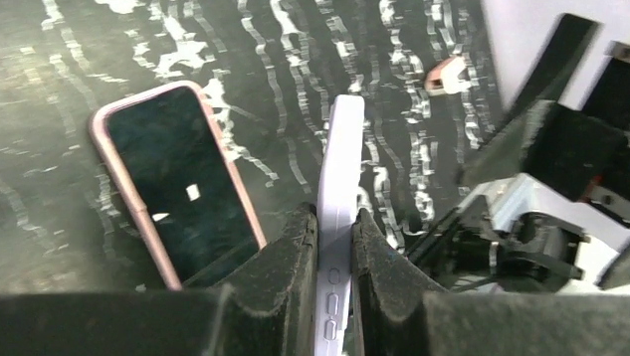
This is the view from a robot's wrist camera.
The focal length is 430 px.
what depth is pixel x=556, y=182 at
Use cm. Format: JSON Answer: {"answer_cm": 25.8}
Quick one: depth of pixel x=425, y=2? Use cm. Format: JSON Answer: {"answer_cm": 52.2}
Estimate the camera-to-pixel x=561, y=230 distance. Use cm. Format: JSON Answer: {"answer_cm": 46.2}
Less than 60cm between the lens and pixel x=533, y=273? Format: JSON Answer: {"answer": true}
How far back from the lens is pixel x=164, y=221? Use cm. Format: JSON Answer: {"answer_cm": 29.2}
